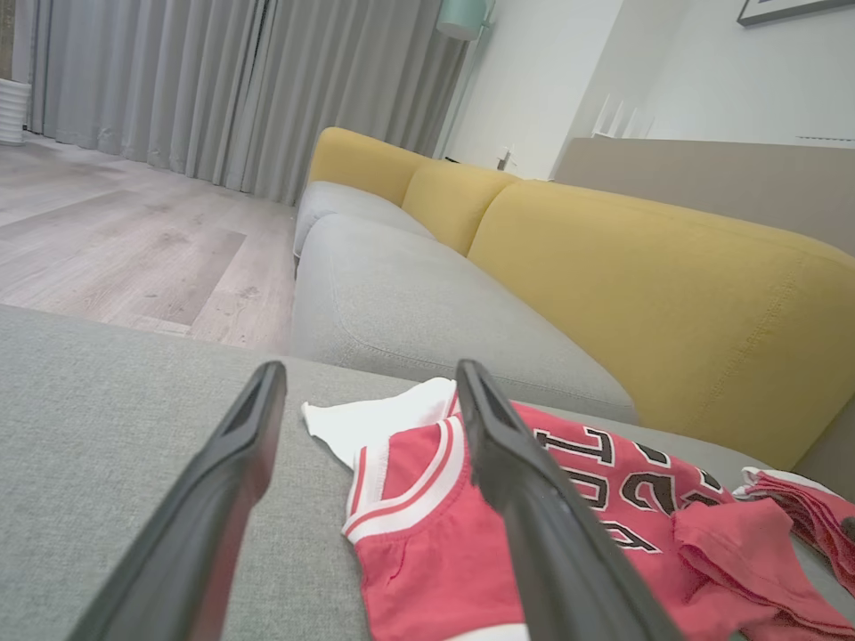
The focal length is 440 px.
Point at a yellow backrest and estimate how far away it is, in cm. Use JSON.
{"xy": [726, 312], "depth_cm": 69.2}
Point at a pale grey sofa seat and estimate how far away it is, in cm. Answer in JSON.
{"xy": [401, 310], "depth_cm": 71.5}
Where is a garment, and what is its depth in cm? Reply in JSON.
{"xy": [425, 532], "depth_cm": 23.0}
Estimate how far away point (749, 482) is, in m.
0.425
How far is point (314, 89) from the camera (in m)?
3.235
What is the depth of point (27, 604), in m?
0.160
